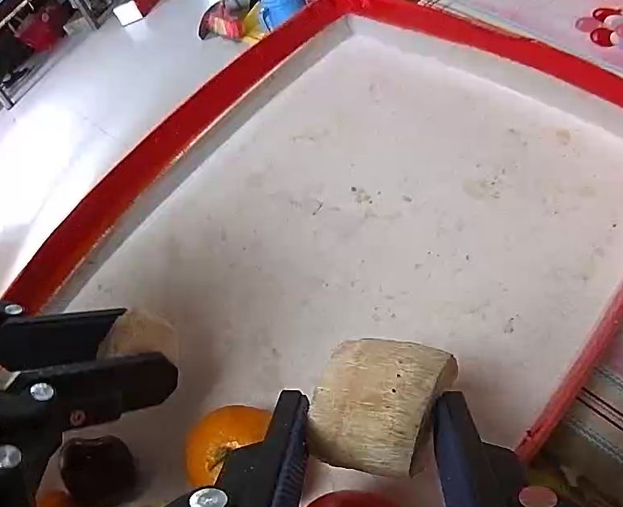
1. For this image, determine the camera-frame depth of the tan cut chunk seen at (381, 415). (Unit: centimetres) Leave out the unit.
10.5
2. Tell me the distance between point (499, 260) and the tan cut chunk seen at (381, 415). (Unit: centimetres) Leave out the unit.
8.8
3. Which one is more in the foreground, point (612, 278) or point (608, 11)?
point (612, 278)
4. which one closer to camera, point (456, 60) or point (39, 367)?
point (39, 367)
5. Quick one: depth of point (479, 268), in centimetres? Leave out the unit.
16.9
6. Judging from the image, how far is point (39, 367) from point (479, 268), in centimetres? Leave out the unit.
15.8
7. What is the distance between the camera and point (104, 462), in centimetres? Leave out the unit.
15.0
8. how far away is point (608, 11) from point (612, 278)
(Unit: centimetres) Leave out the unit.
19.2
